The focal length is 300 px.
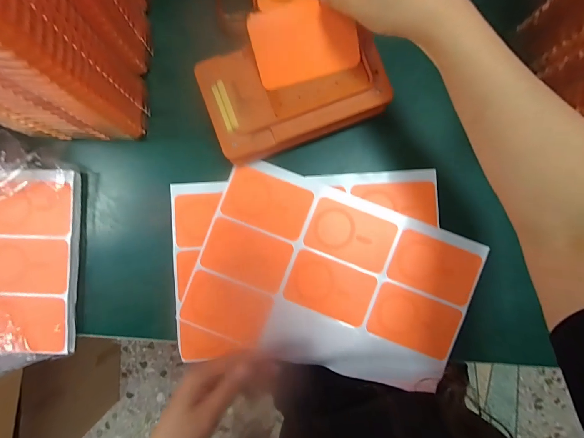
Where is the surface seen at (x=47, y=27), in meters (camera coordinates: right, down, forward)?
(-0.181, -0.142, 0.222)

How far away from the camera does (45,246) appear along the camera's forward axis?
14.84 inches

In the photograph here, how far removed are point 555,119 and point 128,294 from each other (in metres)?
0.52

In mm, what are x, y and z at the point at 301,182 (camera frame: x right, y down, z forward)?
(13, -48, 392)

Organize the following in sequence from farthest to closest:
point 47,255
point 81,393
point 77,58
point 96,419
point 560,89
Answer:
point 96,419, point 81,393, point 47,255, point 560,89, point 77,58

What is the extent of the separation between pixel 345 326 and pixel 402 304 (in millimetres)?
80

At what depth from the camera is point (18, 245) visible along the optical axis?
1.233ft

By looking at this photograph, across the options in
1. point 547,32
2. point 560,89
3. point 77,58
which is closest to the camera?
point 77,58

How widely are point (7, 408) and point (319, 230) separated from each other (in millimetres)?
694

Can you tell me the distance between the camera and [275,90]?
0.33 metres

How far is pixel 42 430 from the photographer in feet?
2.64

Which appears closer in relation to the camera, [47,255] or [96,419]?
[47,255]

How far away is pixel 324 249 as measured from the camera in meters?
0.40

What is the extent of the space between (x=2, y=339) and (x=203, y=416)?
0.29 m

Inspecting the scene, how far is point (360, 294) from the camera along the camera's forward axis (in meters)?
0.39

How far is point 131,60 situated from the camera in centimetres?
36.2

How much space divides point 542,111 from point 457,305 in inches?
10.15

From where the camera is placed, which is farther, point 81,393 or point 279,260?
point 81,393

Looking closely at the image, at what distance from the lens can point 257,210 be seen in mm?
400

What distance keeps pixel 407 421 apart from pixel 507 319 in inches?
7.87

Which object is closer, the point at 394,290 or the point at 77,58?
the point at 77,58

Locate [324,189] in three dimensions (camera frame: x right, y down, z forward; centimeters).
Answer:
(4.3, -3.9, 39.2)

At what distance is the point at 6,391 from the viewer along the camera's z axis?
1.869ft
